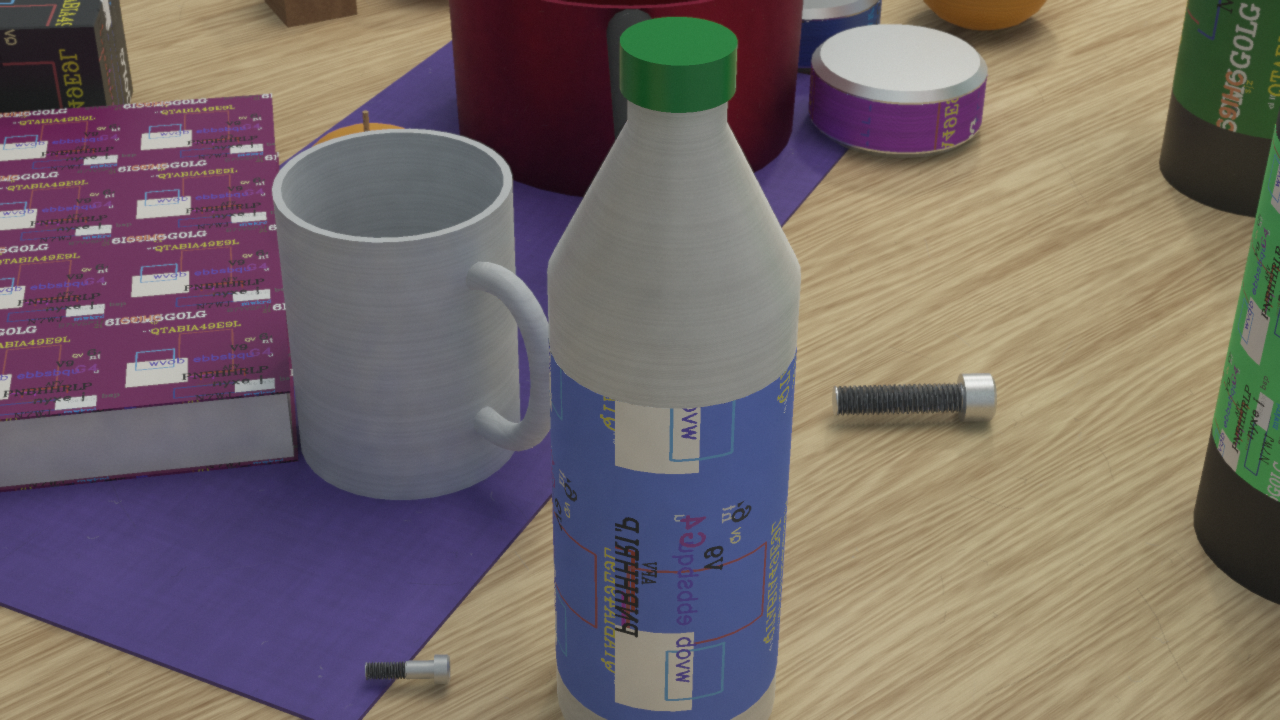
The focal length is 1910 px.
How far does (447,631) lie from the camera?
630mm

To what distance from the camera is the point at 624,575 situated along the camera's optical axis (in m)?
0.541

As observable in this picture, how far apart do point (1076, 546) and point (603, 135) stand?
11.86 inches

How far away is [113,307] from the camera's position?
2.407 feet

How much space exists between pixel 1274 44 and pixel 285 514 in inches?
18.36

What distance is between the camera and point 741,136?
2.876ft

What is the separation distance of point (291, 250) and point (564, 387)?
16.4cm

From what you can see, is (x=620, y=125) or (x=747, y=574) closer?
(x=747, y=574)

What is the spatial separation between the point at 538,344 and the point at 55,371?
190mm

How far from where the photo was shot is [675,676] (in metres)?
0.559

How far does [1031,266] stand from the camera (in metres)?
0.830

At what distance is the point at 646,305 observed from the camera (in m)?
0.493

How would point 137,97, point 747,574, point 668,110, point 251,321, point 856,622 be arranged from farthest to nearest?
point 137,97
point 251,321
point 856,622
point 747,574
point 668,110

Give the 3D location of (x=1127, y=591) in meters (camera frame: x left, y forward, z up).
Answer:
(-0.166, 0.650, -0.079)

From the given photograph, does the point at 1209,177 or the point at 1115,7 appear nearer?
the point at 1209,177

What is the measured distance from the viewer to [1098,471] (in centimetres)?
70.6

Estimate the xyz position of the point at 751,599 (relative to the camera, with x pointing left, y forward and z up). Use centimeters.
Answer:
(-3.2, 55.5, -7.0)
